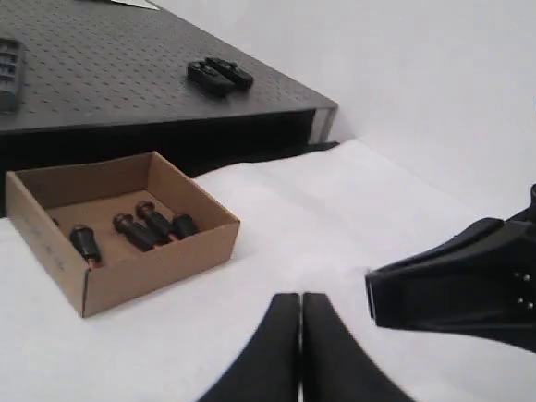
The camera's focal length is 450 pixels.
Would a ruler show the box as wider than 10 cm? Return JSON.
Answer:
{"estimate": true}
